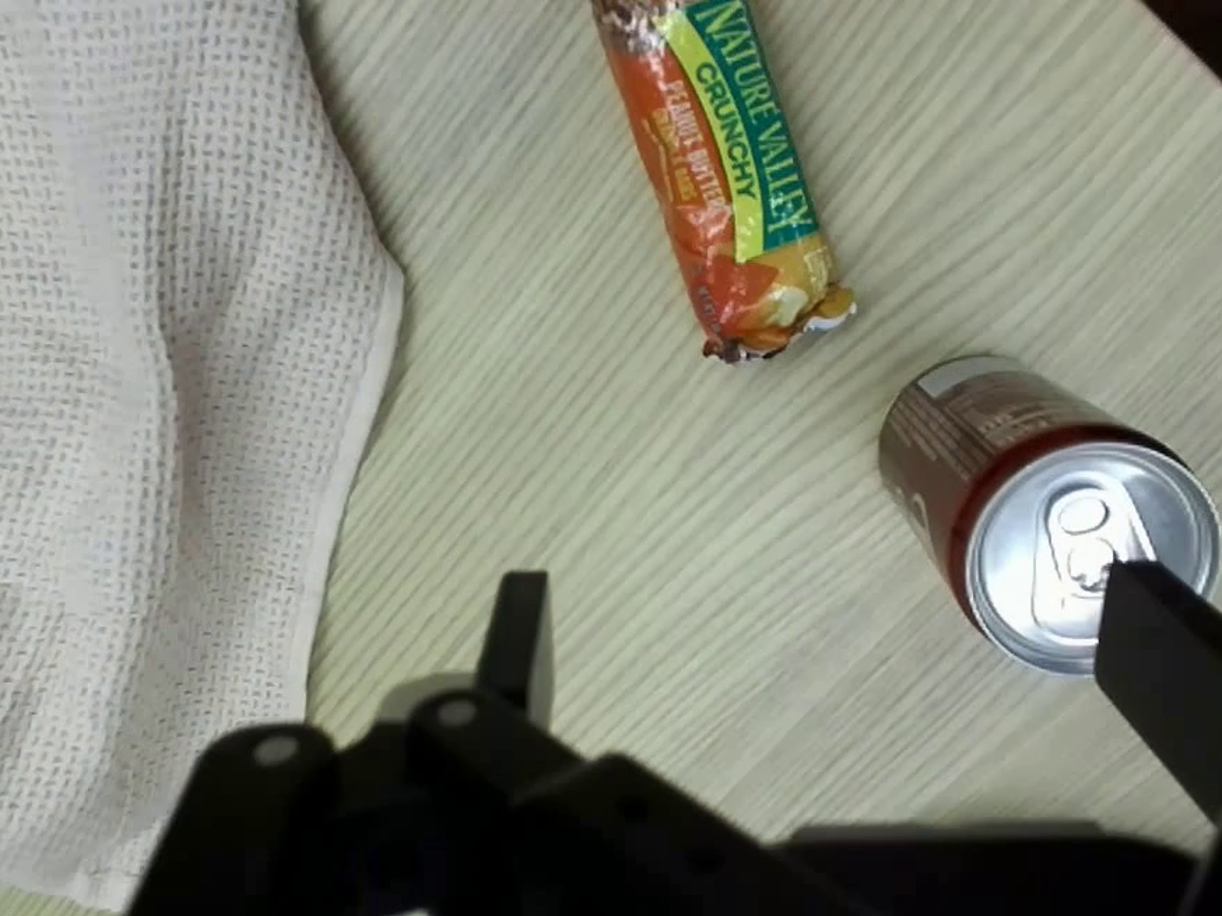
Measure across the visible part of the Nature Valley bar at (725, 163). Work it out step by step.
Physical size ≈ 3.9 cm
Edges: (653, 188), (792, 142)
Size in the image = √((792 - 653)² + (188 - 142)²) = 146 px
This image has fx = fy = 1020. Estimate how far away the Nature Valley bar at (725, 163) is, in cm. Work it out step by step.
Depth = focal length · physical size / size in the image = 1020 · 3.9 / 146 = 27.2 cm
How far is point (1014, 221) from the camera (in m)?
0.30
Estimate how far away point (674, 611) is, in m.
0.34
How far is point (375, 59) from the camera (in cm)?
29.6
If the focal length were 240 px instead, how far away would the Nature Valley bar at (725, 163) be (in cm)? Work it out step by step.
Depth = focal length · physical size / size in the image = 240 · 3.9 / 146 = 6.4 cm
